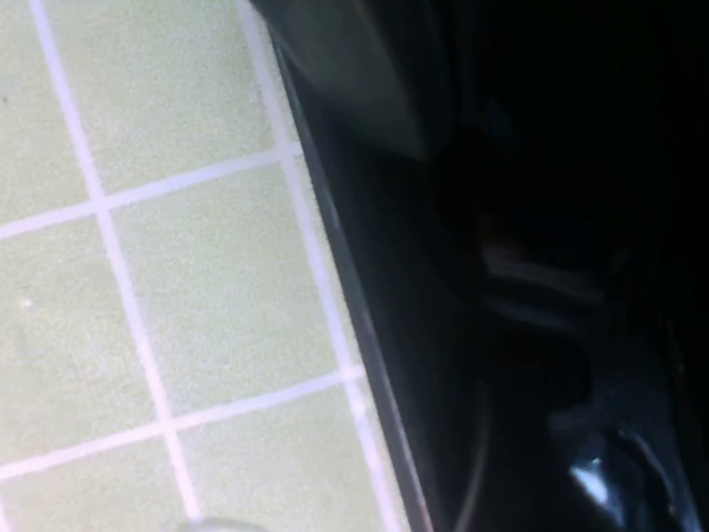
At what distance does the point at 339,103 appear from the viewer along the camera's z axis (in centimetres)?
10.2

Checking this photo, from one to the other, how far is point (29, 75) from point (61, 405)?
0.222 feet

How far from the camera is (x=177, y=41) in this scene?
16.3 centimetres

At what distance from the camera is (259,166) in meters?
0.164

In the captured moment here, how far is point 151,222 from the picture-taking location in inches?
6.47

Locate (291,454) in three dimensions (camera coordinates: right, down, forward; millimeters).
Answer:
(-13, 40, 168)

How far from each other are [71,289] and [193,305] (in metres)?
0.025

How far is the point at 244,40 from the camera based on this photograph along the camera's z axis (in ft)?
0.535

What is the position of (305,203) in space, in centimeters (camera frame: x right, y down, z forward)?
(-1.0, -1.3, 16.5)

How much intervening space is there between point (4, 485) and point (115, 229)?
59mm

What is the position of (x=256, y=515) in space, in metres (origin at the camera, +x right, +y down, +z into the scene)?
(-0.021, 0.053, 0.168)

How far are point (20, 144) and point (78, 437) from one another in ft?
0.201

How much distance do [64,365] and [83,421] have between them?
0.013 meters

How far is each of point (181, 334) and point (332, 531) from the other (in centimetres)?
5.2

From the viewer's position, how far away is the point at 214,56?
0.535 feet

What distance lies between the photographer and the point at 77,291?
6.48 inches

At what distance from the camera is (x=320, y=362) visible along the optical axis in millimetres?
167

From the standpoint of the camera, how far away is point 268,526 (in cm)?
16.9
